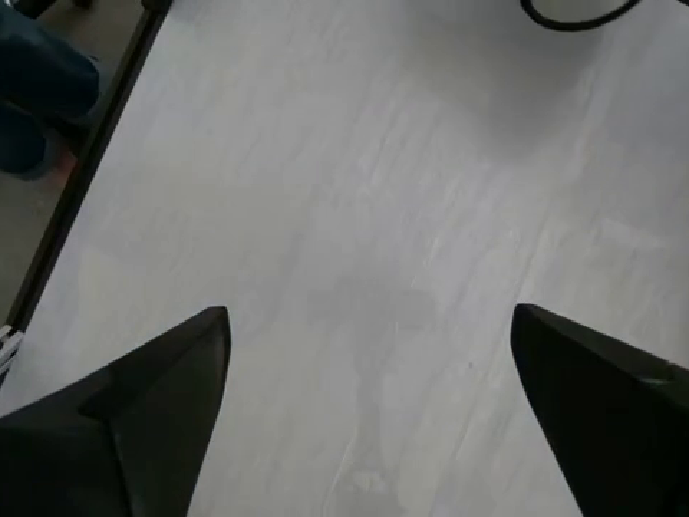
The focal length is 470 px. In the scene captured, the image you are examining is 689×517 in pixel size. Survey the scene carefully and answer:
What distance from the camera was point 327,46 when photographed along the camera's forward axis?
0.35 metres

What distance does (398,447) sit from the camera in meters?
0.33

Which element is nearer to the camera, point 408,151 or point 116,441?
point 116,441

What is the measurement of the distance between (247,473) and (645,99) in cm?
39.4

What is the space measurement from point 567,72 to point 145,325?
1.195ft

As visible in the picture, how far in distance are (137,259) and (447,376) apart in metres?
0.25

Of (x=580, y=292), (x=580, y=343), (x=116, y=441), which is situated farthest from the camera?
(x=580, y=292)

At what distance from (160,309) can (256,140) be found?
14.7cm

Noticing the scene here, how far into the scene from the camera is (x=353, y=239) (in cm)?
34.5

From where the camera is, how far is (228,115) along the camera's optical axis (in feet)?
1.16

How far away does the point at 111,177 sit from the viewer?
35.5cm

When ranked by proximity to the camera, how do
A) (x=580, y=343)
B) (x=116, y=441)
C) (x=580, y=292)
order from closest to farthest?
(x=116, y=441) < (x=580, y=343) < (x=580, y=292)

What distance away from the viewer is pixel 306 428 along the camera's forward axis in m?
0.34

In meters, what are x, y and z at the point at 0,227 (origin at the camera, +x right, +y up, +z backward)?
(-0.863, 0.078, -1.130)

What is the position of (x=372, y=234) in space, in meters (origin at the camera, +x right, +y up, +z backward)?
(0.020, 0.017, -0.344)

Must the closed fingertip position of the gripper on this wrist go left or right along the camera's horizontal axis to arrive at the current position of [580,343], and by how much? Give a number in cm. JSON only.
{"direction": "right", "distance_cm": 3.6}

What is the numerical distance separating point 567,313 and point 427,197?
0.13m

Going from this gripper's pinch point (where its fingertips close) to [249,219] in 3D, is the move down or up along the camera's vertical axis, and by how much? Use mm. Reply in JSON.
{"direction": "up", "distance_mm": 48}

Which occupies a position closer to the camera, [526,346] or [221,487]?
[526,346]

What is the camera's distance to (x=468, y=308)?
1.108 ft

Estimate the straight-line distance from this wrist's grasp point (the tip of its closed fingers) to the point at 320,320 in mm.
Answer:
235

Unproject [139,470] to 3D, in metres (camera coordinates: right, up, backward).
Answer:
(-0.029, -0.030, -0.065)

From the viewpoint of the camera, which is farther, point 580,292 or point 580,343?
point 580,292

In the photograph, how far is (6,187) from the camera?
3.732 ft

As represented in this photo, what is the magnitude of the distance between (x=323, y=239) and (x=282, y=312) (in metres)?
0.06

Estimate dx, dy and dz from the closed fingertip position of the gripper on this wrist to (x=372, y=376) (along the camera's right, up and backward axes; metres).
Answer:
(0.013, -0.067, -0.228)

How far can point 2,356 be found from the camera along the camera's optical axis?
0.34 metres
